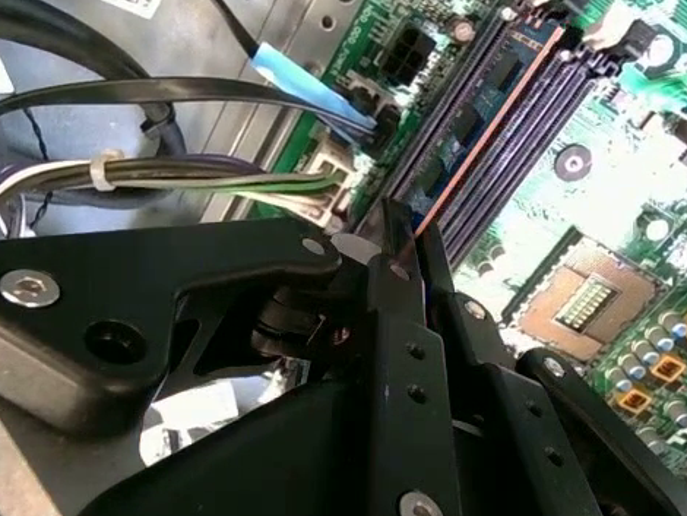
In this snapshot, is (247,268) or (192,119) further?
(192,119)

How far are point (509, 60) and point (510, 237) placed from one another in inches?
2.30

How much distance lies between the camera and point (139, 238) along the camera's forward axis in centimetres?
8.8

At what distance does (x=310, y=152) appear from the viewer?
173mm

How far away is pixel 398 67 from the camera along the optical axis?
15.4 cm

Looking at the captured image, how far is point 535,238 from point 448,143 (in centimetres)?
4.8

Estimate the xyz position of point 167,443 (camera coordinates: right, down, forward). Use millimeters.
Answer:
(-57, 61, 192)

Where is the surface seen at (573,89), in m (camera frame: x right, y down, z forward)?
(0.065, -0.048, 0.160)

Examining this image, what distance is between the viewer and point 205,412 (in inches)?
7.35

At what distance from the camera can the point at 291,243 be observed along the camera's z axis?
110mm

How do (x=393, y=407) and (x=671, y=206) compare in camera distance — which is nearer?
(x=393, y=407)

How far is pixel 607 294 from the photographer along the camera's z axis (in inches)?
7.82

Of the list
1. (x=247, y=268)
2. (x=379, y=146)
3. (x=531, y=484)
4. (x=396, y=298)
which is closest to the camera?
(x=531, y=484)

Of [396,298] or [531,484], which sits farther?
[396,298]

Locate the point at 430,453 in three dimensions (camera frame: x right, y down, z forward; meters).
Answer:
(0.011, 0.024, 0.071)

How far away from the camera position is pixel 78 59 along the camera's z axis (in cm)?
13.9

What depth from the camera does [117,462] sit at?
67mm

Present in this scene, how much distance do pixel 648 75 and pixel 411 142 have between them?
0.238 ft

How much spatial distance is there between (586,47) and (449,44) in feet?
0.121

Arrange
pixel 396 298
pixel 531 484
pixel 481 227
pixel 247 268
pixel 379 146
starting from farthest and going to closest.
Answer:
pixel 481 227 → pixel 379 146 → pixel 396 298 → pixel 247 268 → pixel 531 484

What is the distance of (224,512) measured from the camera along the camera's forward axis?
6.1 cm

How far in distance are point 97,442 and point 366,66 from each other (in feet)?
0.409

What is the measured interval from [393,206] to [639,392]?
129 millimetres
